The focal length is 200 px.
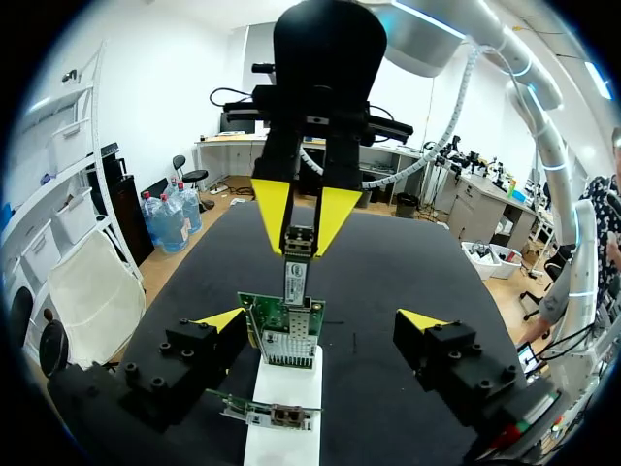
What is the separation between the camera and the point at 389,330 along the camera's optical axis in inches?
11.07

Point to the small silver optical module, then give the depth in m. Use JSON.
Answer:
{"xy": [296, 277], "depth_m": 0.123}

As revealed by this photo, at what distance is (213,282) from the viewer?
1.076 feet

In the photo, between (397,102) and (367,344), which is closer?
(367,344)

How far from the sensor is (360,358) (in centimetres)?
24.0

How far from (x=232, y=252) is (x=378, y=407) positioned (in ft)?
1.25

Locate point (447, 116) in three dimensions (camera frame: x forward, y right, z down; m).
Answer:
(2.128, 1.843, -1.751)

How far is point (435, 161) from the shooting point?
6.676 feet

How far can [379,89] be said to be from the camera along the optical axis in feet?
7.09

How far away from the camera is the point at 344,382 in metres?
0.21

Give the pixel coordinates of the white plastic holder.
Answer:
[282, 448]

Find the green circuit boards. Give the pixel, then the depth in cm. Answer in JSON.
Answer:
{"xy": [283, 331], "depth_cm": 15.9}

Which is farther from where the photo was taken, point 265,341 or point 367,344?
point 367,344

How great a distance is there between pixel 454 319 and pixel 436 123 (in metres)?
3.00

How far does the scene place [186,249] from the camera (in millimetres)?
1515

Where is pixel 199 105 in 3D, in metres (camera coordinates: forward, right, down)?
(1.934, -1.598, -1.752)

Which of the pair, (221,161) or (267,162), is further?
(221,161)

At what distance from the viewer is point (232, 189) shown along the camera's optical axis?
8.630ft

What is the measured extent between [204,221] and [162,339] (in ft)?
6.52

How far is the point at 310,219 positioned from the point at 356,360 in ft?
1.23
